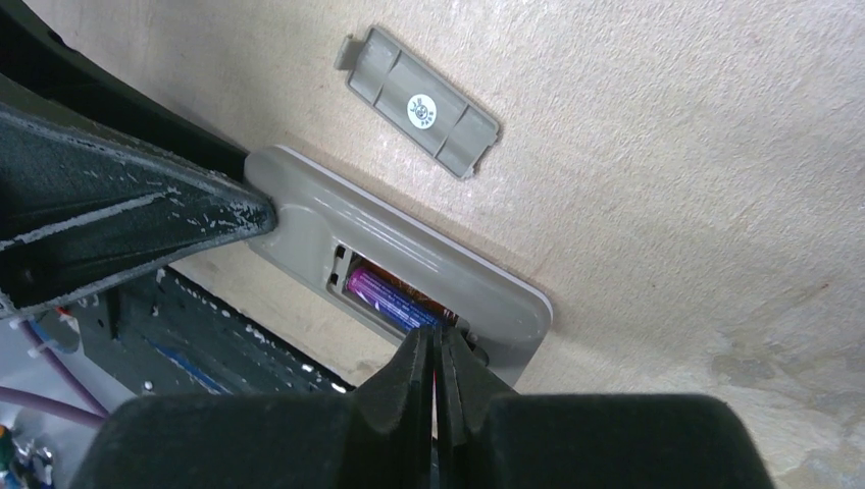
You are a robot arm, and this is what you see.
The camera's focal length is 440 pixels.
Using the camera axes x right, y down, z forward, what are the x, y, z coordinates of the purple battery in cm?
(-2.6, 1.4, 16.2)
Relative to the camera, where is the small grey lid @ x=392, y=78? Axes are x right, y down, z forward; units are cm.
(-1.6, -5.8, 14.9)
